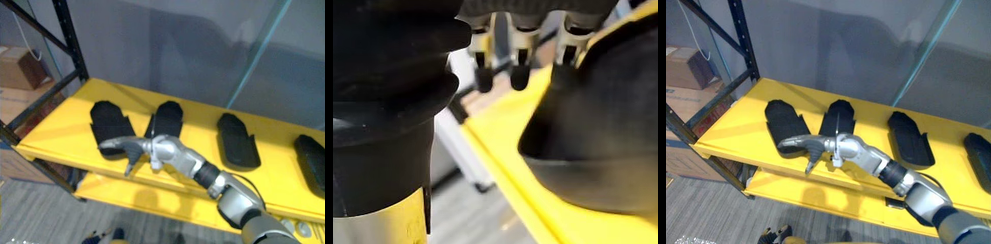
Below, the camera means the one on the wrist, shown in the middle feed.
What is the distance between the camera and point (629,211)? 17.5 cm
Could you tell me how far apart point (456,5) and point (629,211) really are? 17.2 cm
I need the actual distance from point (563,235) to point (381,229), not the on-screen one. 15.5 cm
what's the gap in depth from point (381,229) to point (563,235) 12.3 cm
